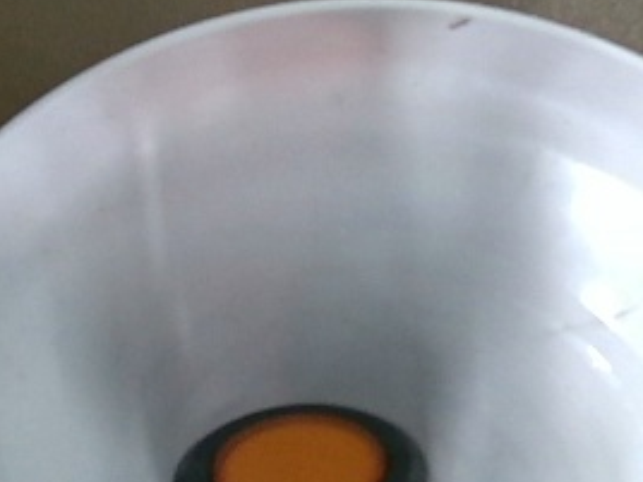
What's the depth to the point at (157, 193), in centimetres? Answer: Maybe 15.6 cm.
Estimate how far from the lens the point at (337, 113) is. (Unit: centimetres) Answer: The depth is 15.1 cm.
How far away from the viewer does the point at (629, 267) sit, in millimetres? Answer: Somewhere near 152 mm.
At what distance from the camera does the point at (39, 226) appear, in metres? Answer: About 0.156 m from the camera.
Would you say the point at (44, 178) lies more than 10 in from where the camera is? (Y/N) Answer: N
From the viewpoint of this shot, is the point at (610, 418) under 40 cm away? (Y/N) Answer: Y
